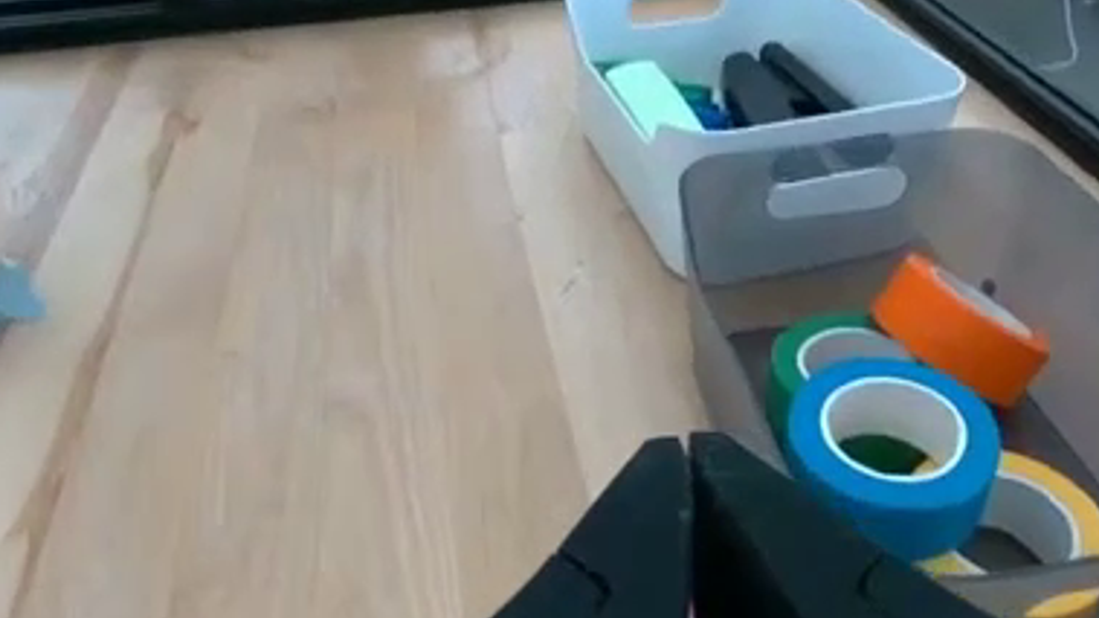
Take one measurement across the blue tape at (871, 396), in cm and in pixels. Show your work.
Actual size ~ 6.3 cm
Opposite edges: (815, 375), (981, 515)
Size in the image = sqrt((981 - 815)**2 + (515 - 375)**2) = 217 px
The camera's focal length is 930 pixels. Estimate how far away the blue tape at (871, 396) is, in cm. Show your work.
Distance from the camera = focal length * actual size / size in the image = 930 * 6.3 / 217 = 27.0 cm
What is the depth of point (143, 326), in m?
0.414
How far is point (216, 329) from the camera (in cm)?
41.1
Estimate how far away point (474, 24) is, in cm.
69.2
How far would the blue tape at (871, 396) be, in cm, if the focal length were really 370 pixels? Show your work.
Distance from the camera = focal length * actual size / size in the image = 370 * 6.3 / 217 = 10.7 cm
